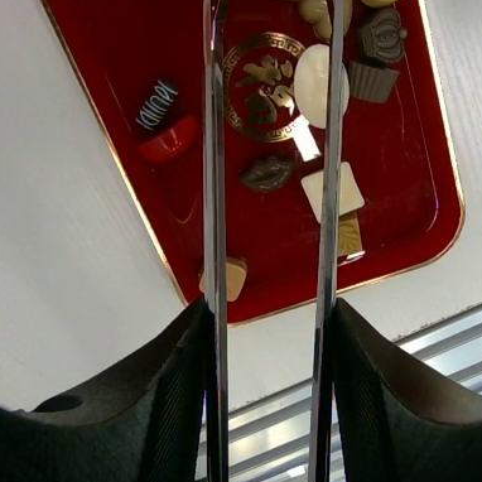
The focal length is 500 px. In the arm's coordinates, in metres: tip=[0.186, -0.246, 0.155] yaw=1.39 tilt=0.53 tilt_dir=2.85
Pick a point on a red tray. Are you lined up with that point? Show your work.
Red tray: at (123, 3)
Where the gripper would land: (255, 197)
Error right in the image ≈ -0.064 m
Error up in the image ≈ 0.098 m
Image right, in the arm's axes = (cos(yaw), sin(yaw)) = (cos(1.39), sin(1.39)) = (0.180, 0.984)
Image up, in the arm's axes = (-sin(yaw), cos(yaw)) = (-0.984, 0.180)
Move = error right × image right + error up × image up = -0.064 × (0.180, 0.984) + 0.098 × (-0.984, 0.180) = (-0.108, -0.045) m
New position = tip + move = (0.186, -0.246) + (-0.108, -0.045) = (0.078, -0.291) m
Distance to move = √((-0.108)² + (-0.045)²) = 0.117 m
Lined up (within 0.02 m)? 0.117 ≥ 0.02, so no
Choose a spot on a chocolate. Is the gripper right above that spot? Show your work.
Chocolate: at (266, 173)
Where the gripper would land: (255, 197)
Error right in the image ≈ 0.005 m
Error up in the image ≈ 0.015 m
Image right, in the arm's axes = (cos(yaw), sin(yaw)) = (cos(1.39), sin(1.39)) = (0.180, 0.984)
Image up, in the arm's axes = (-sin(yaw), cos(yaw)) = (-0.984, 0.180)
Move = error right × image right + error up × image up = 0.005 × (0.180, 0.984) + 0.015 × (-0.984, 0.180) = (-0.014, 0.008) m
New position = tip + move = (0.186, -0.246) + (-0.014, 0.008) = (0.172, -0.238) m
Distance to move = √((-0.014)² + 0.008²) = 0.016 m
Lined up (within 0.02 m)? 0.016 < 0.02, so yes
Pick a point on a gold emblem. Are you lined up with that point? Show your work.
Gold emblem: at (260, 66)
Where the gripper would land: (255, 197)
Error right in the image ≈ 0.004 m
Error up in the image ≈ 0.070 m
Image right, in the arm's axes = (cos(yaw), sin(yaw)) = (cos(1.39), sin(1.39)) = (0.180, 0.984)
Image up, in the arm's axes = (-sin(yaw), cos(yaw)) = (-0.984, 0.180)
Move = error right × image right + error up × image up = 0.004 × (0.180, 0.984) + 0.070 × (-0.984, 0.180) = (-0.068, 0.017) m
New position = tip + move = (0.186, -0.246) + (-0.068, 0.017) = (0.118, -0.229) m
Distance to move = √((-0.068)² + 0.017²) = 0.070 m
Lined up (within 0.02 m)? 0.070 ≥ 0.02, so no
